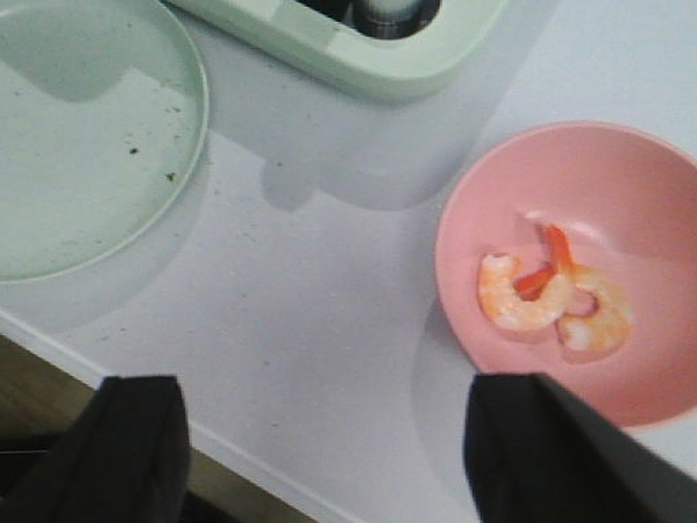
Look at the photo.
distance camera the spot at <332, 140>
359 millimetres

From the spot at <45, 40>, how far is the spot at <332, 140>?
172 millimetres

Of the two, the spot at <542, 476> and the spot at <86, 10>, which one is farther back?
the spot at <86, 10>

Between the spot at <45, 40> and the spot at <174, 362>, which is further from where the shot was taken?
the spot at <45, 40>

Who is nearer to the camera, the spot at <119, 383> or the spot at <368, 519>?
the spot at <119, 383>

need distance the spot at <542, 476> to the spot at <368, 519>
233 millimetres

